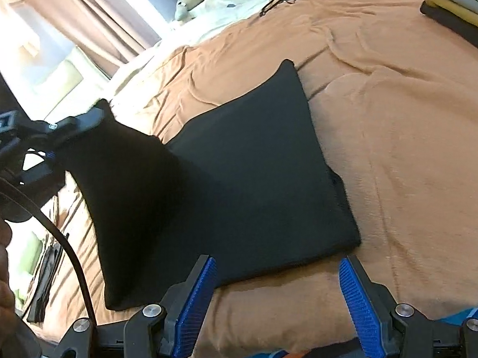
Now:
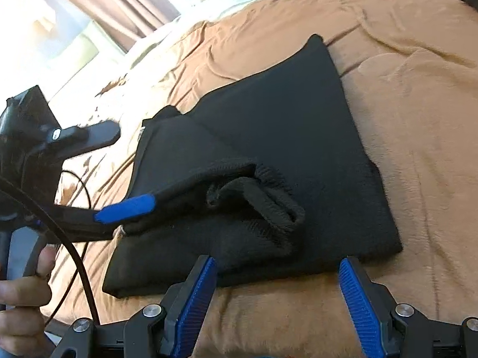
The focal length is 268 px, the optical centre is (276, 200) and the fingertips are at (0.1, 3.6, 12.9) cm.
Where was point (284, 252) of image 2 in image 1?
[265, 252]
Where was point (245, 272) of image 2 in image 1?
[234, 273]
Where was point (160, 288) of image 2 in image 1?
[158, 295]
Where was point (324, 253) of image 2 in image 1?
[299, 251]
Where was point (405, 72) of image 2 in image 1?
[366, 90]
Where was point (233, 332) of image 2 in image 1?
[226, 328]
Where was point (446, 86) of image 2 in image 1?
[405, 100]
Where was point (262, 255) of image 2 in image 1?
[247, 257]
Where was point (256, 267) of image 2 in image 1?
[243, 268]
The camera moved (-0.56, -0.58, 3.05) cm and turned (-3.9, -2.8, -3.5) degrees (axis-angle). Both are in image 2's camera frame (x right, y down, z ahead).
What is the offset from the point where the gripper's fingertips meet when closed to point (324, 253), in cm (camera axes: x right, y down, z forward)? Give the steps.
Same point in image 1: (299, 251)
Lens distortion: small
Corrected for the turn = (299, 251) rotated by (3.9, 2.8, 3.5) degrees = (309, 234)
Shift in y = 234 - 253 = -19 px
Pixels from centre = 234 - 200 = 34 px
Depth = (focal length × move down - pixels from centre × move ahead) / shift = (268 × (-0.58) - 34 × 3.05) / (-19) = (-155.44 - 103.7) / (-19) = -259.14 / (-19) = 13.6 cm
Right of the camera = (x - centre x) × depth / focal length = (324 - 276) × 13.6 / 268 = 2.4 cm
Down from the camera = (y - centre y) × depth / focal length = (253 - 200) × 13.6 / 268 = 2.7 cm
Offset = (right, down, depth) - fingertips = (2.4, 2.7, 13.6) - (0.1, 3.6, 12.9) = (2.3, -0.9, 0.7) cm
Between the fingers? maybe
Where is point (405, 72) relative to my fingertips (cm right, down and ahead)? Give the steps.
Same point in image 1: (366, 90)
Lens distortion: too large to triangulate
Depth by eye ≈ 20.2 cm
Right of the camera ≈ 11.7 cm
Down from the camera ≈ -11.7 cm
Offset = (right, down, depth) - fingertips = (11.7, -11.7, 20.2) - (0.1, 3.6, 12.9) = (11.6, -15.3, 7.3) cm
Between the fingers? no
